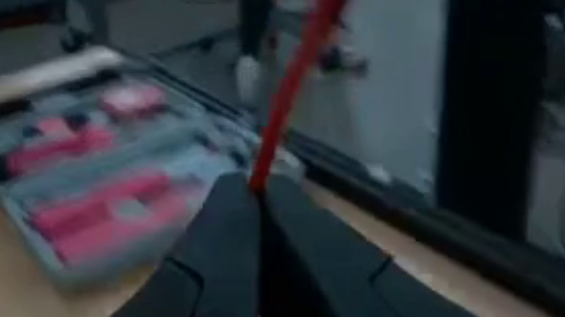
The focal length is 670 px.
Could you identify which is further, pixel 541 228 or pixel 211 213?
pixel 541 228

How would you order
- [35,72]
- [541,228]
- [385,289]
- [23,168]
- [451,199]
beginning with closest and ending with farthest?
[385,289]
[23,168]
[35,72]
[451,199]
[541,228]

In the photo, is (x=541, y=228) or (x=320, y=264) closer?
(x=320, y=264)

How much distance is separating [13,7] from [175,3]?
1.01 meters

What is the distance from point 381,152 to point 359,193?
1651 mm

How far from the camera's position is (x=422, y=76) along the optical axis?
2613 mm

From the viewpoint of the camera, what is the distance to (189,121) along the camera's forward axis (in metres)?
0.59

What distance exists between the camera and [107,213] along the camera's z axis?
1.548 feet

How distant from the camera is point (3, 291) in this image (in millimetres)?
429

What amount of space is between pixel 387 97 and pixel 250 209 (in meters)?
2.42

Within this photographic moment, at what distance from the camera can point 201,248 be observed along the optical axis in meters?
0.08

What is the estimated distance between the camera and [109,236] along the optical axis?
445 millimetres

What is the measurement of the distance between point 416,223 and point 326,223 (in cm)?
38.7

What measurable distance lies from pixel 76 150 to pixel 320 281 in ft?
1.70

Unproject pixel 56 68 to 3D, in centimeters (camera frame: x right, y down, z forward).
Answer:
(-26.4, -10.4, 74.4)

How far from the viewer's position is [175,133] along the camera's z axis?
0.57 meters

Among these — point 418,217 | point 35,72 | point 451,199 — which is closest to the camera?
point 418,217

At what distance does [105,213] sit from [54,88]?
10.52 inches

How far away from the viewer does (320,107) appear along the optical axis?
7.967 feet

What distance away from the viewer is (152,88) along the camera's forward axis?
0.66 m

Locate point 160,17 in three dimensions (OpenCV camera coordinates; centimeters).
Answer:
(-65.2, -75.1, 344.9)

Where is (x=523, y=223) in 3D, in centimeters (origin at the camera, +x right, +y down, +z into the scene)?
(35.7, 9.5, 107.6)

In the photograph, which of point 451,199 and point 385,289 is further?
point 451,199
